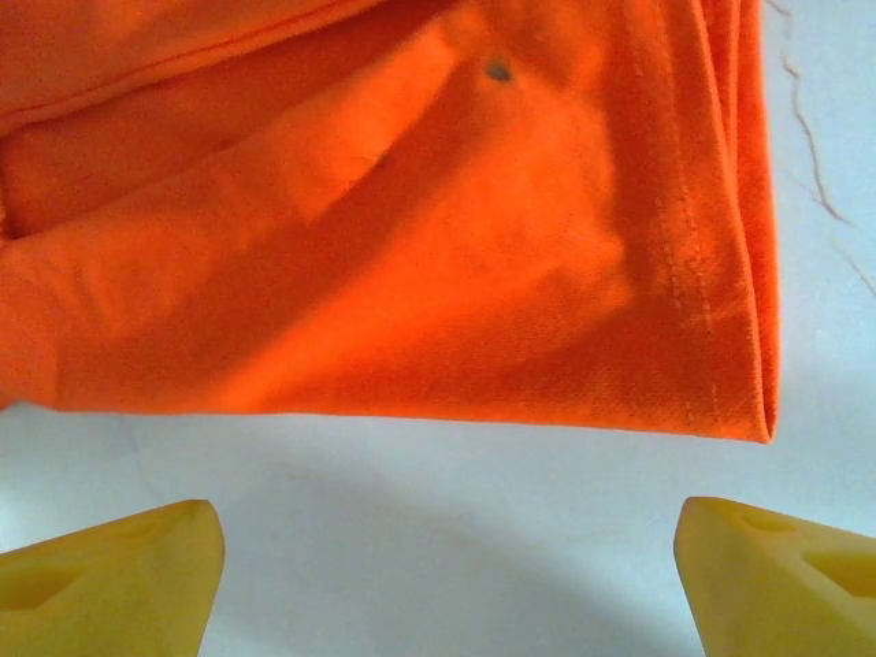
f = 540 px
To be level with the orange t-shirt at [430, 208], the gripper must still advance 10.0 cm.
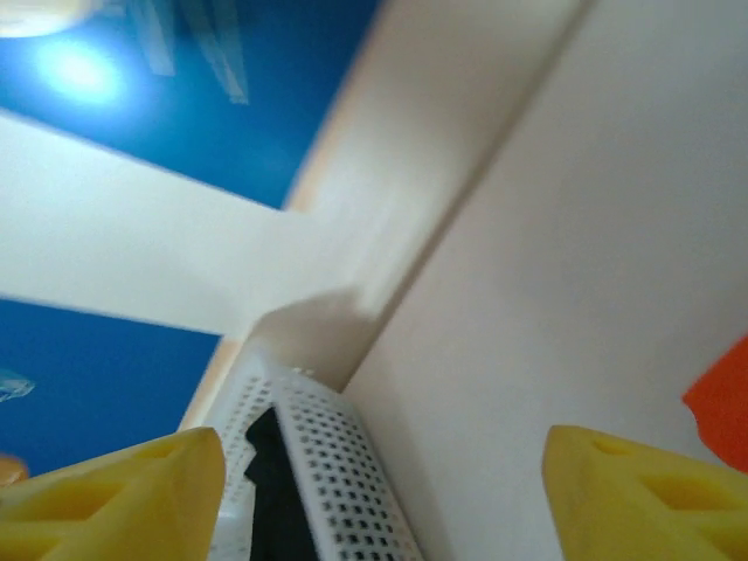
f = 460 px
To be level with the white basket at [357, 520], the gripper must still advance 12.2 cm.
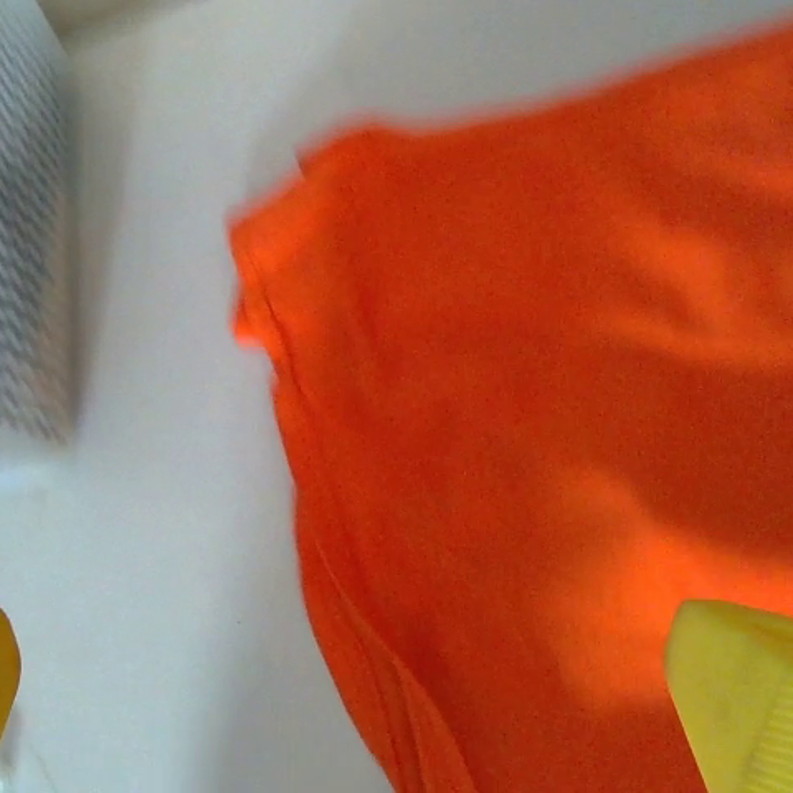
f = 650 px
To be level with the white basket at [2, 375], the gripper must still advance 18.9 cm.
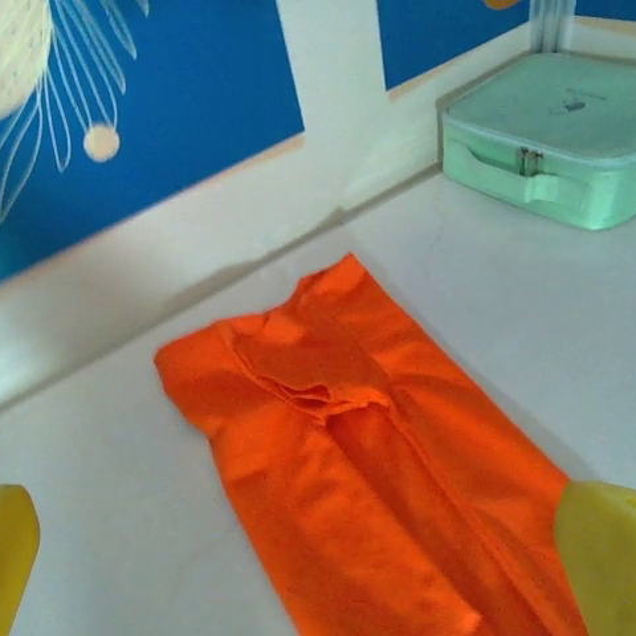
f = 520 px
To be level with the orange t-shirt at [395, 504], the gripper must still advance 23.5 cm.
